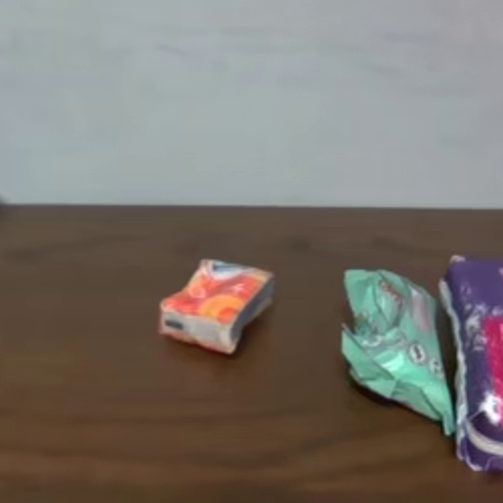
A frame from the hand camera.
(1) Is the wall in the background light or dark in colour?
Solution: Light
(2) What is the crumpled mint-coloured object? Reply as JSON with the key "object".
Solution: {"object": "packet"}
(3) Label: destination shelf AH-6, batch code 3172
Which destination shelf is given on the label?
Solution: AH-6
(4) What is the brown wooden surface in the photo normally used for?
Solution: Putting things on
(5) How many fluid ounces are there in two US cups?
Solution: 16 fluid ounces
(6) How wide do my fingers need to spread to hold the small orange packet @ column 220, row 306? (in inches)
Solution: 2 inches.
